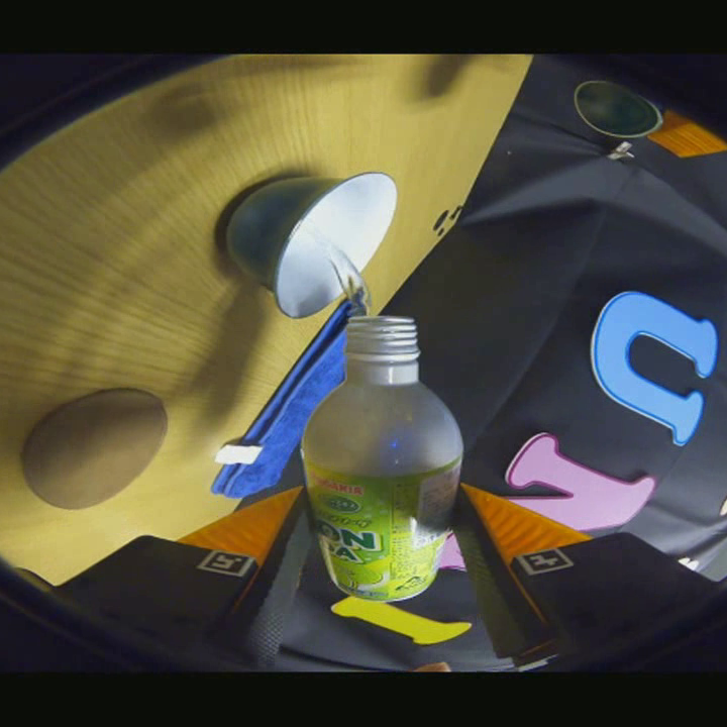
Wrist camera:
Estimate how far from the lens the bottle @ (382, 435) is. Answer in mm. ~105 millimetres
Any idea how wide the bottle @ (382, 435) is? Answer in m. ~0.062 metres
